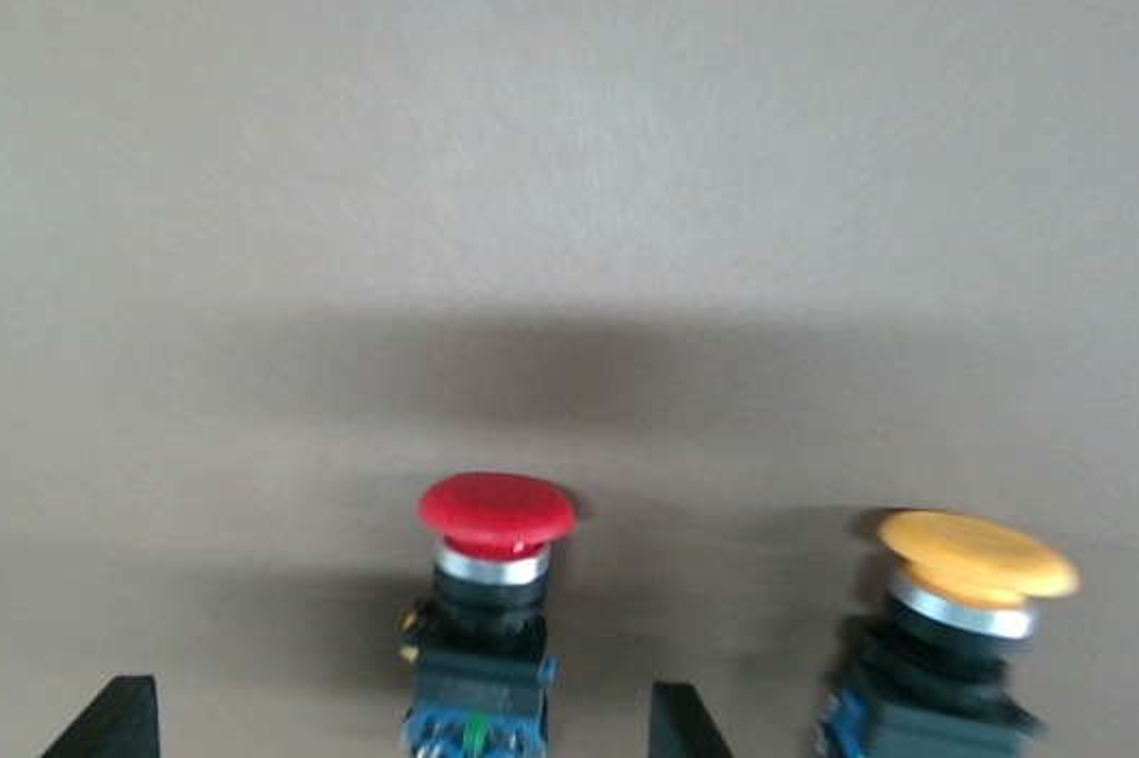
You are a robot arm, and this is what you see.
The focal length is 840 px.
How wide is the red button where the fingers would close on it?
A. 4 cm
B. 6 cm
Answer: A.
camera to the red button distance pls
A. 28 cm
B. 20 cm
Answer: B.
